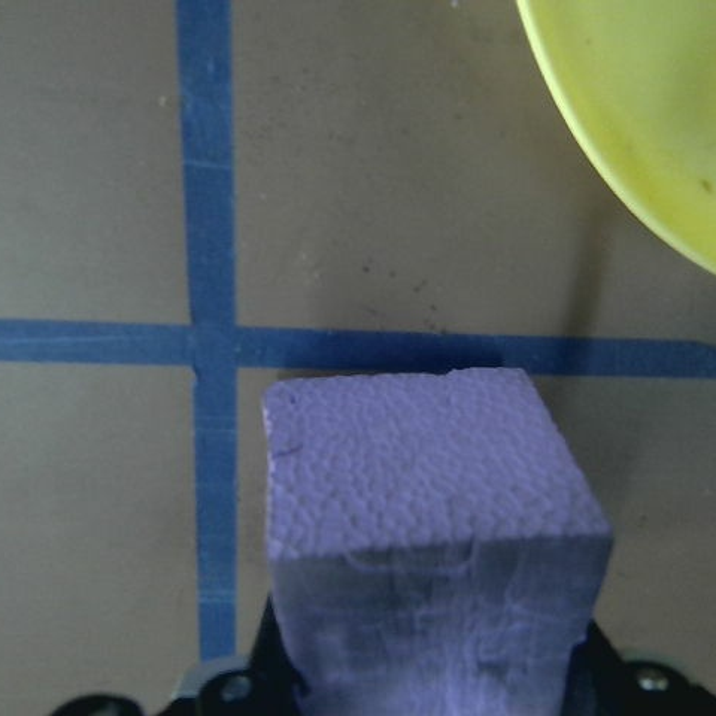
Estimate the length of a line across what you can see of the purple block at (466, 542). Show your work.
Actual span ≈ 5.6 cm
Endpoints: (267, 547), (610, 539)
Span in the image = √((610 - 267)² + (547 - 539)²) = 343 px
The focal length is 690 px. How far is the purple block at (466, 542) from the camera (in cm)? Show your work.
Depth = focal length · actual span / span in the image = 690 · 5.6 / 343 = 11.3 cm
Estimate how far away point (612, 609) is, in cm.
20.3
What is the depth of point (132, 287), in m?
0.148
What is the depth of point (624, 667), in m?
0.112
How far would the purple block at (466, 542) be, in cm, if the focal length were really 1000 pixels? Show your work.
Depth = focal length · actual span / span in the image = 1000 · 5.6 / 343 = 16.3 cm
